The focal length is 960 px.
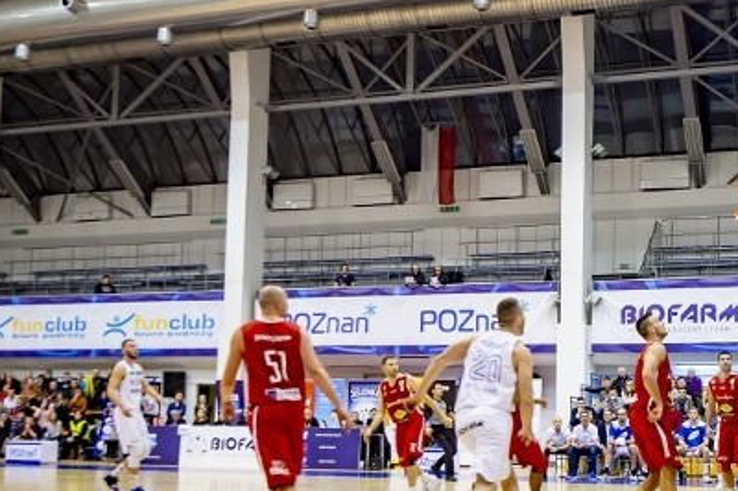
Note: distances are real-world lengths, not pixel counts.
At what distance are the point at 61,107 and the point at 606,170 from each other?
1668 cm

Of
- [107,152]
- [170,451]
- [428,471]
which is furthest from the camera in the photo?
[107,152]

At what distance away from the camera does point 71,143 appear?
3409 cm

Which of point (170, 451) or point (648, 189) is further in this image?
point (648, 189)

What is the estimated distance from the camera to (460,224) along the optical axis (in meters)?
28.9

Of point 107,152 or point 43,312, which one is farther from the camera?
point 107,152

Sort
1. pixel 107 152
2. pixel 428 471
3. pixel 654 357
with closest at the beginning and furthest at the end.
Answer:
pixel 654 357 → pixel 428 471 → pixel 107 152

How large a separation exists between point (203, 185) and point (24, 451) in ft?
40.0

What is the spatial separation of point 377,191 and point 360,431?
10229 millimetres

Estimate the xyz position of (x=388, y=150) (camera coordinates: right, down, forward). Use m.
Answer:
(0.64, -2.77, 28.93)

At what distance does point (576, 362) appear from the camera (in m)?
20.7

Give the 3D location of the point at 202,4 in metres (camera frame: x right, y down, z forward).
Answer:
(-3.51, -5.19, 22.29)

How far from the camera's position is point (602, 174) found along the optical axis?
2744cm

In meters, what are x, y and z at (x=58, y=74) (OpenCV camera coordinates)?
(-9.33, -5.14, 31.96)

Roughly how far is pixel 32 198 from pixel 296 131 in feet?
34.2

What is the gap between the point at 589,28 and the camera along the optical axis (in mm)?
21773

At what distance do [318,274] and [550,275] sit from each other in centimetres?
752

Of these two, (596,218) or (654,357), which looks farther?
(596,218)

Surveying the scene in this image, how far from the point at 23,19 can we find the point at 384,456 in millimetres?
12989

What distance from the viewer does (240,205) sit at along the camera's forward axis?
24.6m

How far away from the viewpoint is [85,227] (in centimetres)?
3429

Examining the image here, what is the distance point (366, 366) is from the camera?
26.0 m

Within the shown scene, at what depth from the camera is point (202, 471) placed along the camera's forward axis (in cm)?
2069
